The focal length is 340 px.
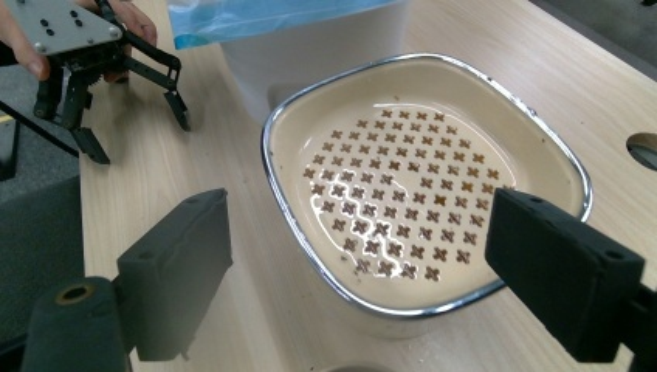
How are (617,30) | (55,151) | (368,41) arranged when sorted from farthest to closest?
(617,30), (55,151), (368,41)

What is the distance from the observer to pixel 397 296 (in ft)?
0.511

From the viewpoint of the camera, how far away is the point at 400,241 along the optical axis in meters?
0.172

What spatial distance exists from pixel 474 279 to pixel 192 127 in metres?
0.319

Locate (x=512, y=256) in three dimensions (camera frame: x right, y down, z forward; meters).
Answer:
(0.047, 0.018, 0.086)

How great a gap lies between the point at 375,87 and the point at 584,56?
34.3 cm

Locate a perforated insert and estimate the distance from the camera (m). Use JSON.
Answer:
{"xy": [403, 194], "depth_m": 0.188}

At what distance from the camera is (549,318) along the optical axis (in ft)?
0.245

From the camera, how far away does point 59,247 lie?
0.376 m

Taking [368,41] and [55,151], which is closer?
[368,41]

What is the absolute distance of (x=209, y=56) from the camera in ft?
1.410

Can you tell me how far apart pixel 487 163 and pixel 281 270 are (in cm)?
17.3

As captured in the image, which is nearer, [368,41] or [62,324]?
[62,324]

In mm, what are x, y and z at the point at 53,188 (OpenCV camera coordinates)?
(-345, 4, 419)

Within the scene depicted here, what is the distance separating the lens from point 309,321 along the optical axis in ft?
0.824

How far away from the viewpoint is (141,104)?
0.388 m

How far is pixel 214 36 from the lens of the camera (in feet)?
0.647

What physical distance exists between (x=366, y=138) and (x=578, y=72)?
0.333 metres
